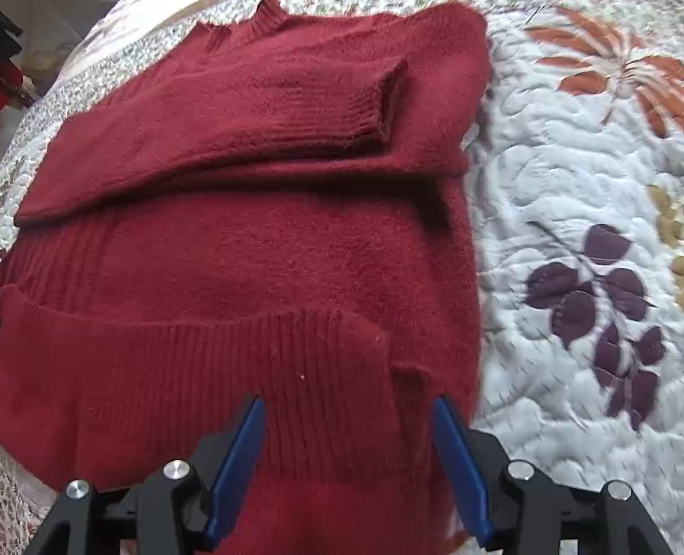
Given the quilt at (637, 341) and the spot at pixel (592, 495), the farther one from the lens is the quilt at (637, 341).
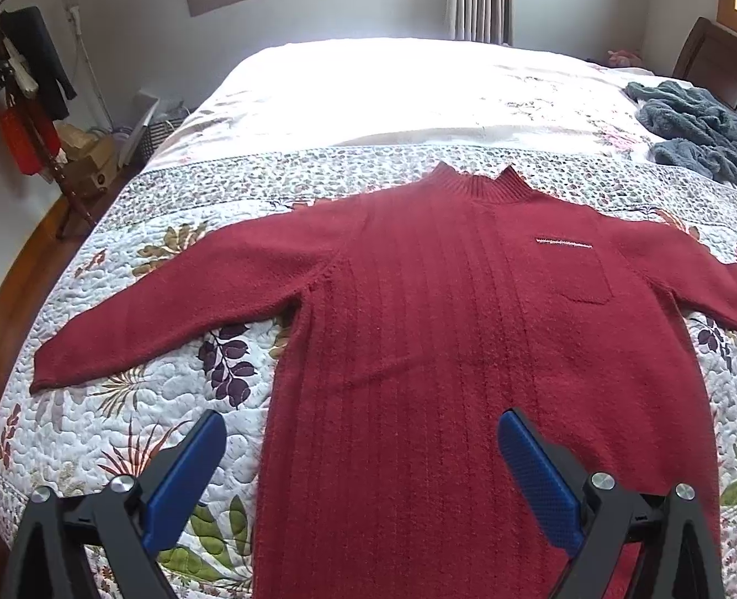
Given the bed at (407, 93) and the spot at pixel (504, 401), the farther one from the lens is the bed at (407, 93).
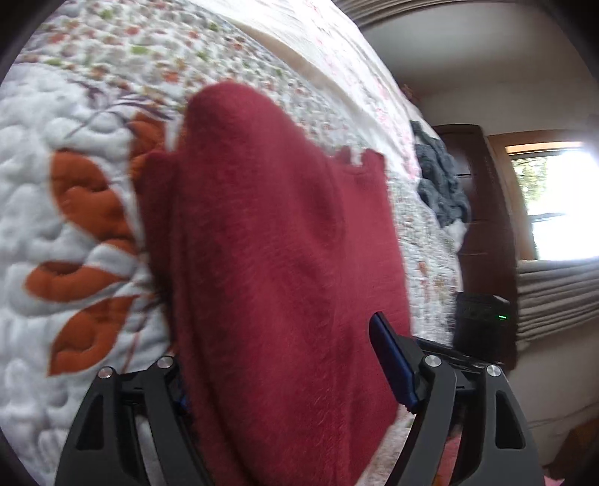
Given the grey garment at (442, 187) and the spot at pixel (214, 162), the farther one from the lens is the grey garment at (442, 187).
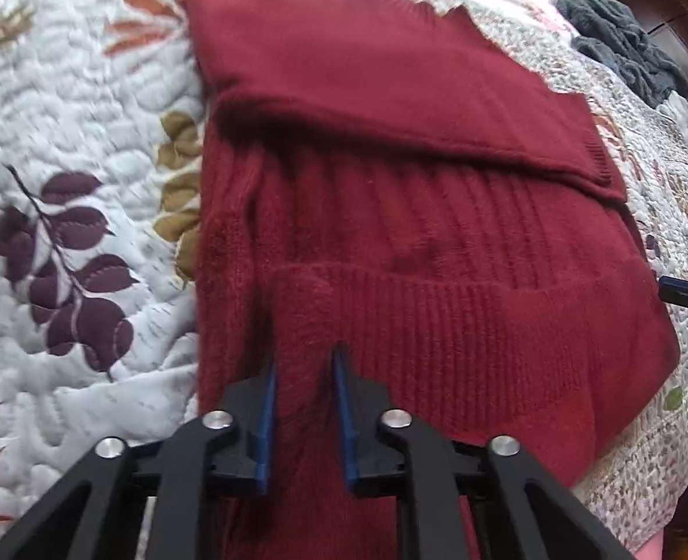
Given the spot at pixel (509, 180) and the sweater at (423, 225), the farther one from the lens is the spot at pixel (509, 180).
